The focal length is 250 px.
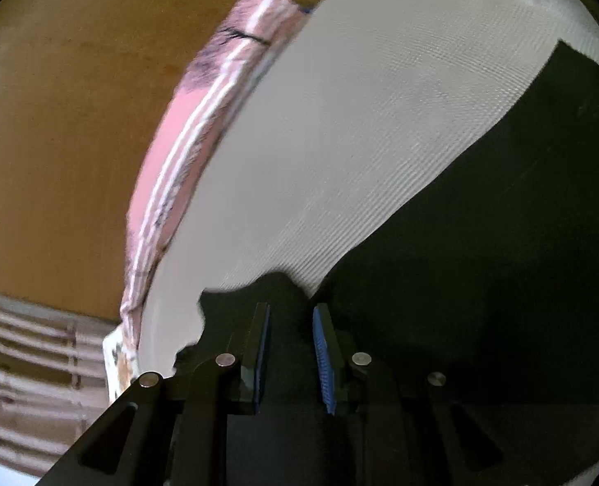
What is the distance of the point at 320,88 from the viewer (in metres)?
0.21

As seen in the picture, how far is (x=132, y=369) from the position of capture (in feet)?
2.28

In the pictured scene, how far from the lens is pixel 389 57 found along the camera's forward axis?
0.498ft

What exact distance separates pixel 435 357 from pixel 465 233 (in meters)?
0.06

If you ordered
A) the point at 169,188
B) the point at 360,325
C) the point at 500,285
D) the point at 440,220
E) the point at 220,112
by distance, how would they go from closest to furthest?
the point at 500,285
the point at 440,220
the point at 360,325
the point at 220,112
the point at 169,188

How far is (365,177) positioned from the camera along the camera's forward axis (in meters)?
0.15

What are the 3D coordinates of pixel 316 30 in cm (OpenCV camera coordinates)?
(2.5, -27.8, 24.4)

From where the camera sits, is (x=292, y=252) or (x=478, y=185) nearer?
(x=478, y=185)

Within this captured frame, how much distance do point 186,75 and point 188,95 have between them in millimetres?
58

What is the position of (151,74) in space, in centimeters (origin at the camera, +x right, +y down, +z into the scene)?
(-30.6, -35.6, 37.4)

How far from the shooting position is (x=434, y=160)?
120mm

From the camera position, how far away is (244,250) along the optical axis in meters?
0.25

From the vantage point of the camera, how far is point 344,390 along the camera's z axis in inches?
2.63

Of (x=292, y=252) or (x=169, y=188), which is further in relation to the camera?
(x=169, y=188)

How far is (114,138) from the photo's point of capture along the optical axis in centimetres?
44.8

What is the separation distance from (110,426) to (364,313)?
0.423ft

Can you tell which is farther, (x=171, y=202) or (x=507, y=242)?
(x=171, y=202)

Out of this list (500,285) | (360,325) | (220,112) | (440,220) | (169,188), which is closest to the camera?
(500,285)

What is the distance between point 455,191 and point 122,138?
0.65 m

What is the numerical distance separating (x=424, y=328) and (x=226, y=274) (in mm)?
218

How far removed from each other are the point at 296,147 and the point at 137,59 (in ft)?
1.47

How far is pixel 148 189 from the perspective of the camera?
43.1cm

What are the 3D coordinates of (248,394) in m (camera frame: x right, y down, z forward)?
(-0.015, 0.046, 0.065)
